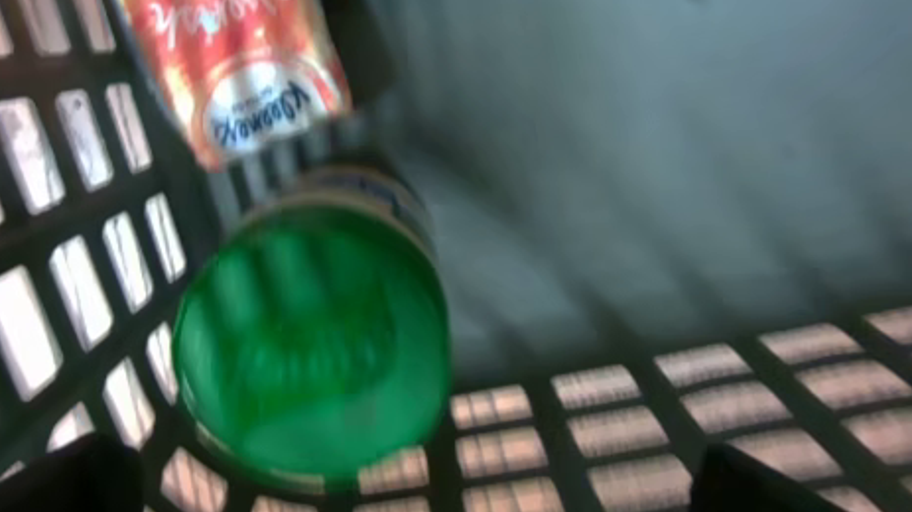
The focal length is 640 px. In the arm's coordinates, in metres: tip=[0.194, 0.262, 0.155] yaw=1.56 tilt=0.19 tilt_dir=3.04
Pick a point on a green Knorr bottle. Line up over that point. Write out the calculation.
Green Knorr bottle: at (314, 343)
Going straight down, the gripper lands at: (403, 332)
Offset right in the image ≈ -0.021 m
Offset up in the image ≈ -0.002 m
Image right, in the arm's axes = (cos(yaw), sin(yaw)) = (cos(1.56), sin(1.56)) = (0.011, 1.000)
Image up, in the arm's axes = (-sin(yaw), cos(yaw)) = (-1.000, 0.011)
Move = offset right × image right + offset up × image up = -0.021 × (0.011, 1.000) + (-0.002) × (-1.000, 0.011) = (0.002, -0.021) m
New position = tip + move = (0.194, 0.262) + (0.002, -0.021) = (0.196, 0.241) m
Distance to move = √(0.002² + (-0.021)²) = 0.021 m
Already lined up (within 0.02 m)? 0.021 ≥ 0.02, so no
